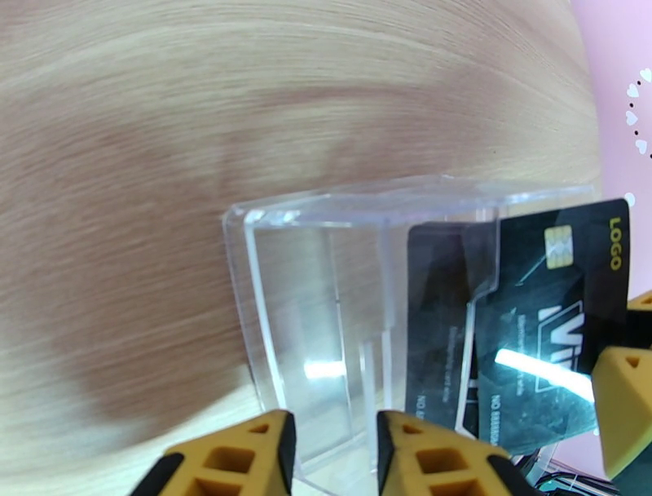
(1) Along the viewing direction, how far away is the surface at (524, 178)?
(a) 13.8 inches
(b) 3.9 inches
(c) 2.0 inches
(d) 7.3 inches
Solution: (d)
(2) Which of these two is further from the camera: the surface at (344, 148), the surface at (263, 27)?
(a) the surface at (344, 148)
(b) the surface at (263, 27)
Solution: (a)
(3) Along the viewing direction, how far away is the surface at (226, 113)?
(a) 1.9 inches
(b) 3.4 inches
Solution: (b)
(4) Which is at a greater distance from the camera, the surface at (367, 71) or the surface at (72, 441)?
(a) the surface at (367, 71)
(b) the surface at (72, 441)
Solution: (a)
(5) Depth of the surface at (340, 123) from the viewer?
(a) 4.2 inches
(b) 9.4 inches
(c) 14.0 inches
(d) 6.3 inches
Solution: (a)
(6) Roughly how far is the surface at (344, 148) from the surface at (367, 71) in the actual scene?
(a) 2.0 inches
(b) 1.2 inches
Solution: (b)
